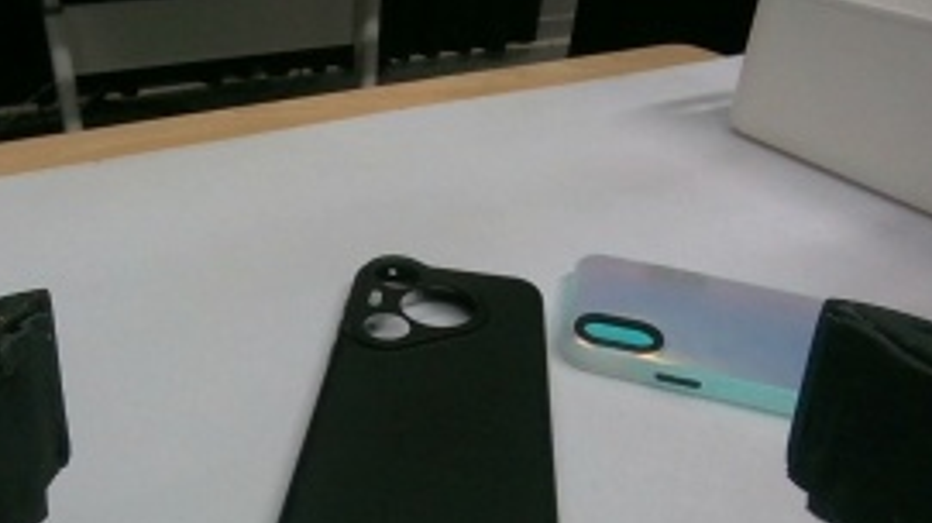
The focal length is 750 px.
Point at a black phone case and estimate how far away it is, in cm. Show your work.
Pixel: (424, 452)
Opposite edges: (311, 426), (551, 469)
Size in pixels = √((551 - 311)² + (469 - 426)²) = 244 px
True size ≈ 7.4 cm
Distance = focal length × true size / size in pixels = 750 × 7.4 / 244 = 22.7 cm
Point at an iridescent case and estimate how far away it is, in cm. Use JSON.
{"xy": [696, 335], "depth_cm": 28.9}
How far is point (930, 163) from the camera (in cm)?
38.9
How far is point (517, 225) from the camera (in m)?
0.37
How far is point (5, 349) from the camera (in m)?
0.08
